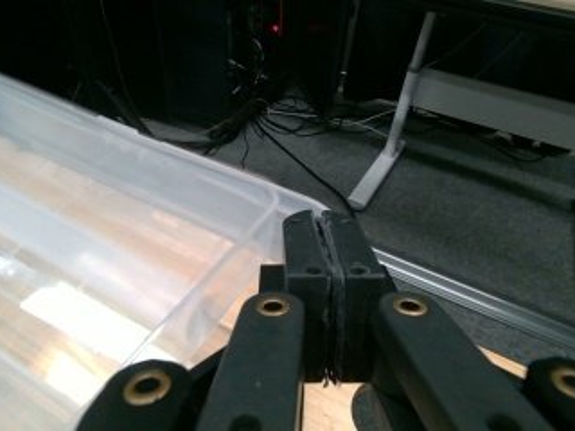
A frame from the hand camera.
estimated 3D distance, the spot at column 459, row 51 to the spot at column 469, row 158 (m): 0.44
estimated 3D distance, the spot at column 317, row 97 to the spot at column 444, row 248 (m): 0.89
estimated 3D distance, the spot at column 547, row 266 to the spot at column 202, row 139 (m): 1.33
